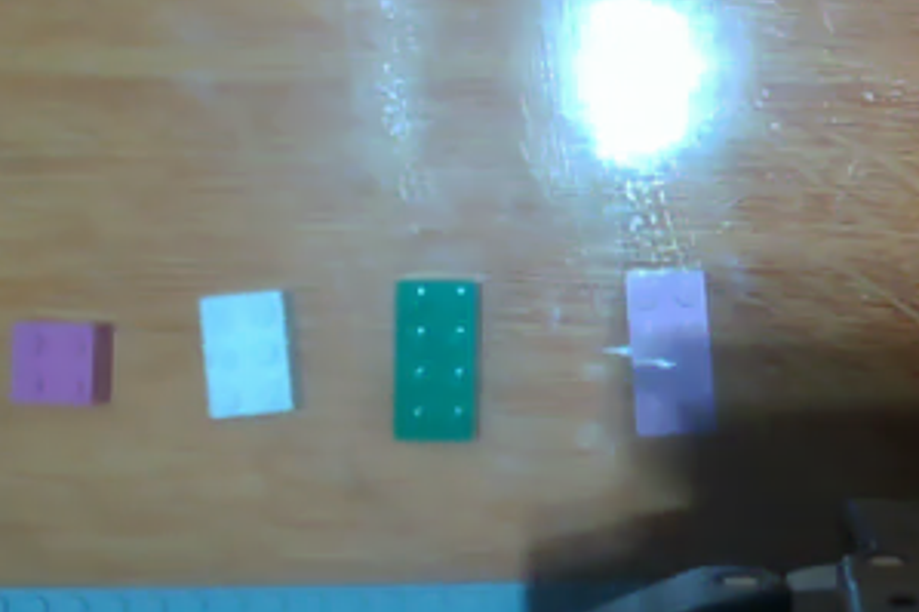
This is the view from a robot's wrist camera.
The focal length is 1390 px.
### If I'm looking through this camera, how far away is the purple block @ column 662, row 290? In centimetres, please. Digits only.
27.7

### How wide does the hand have to open to take the purple block @ column 662, row 290? In centimetres, please. Digits only.
1.5

### Quick question, how long is the purple block @ column 662, row 290? In centimetres, please. Digits only.
3.2

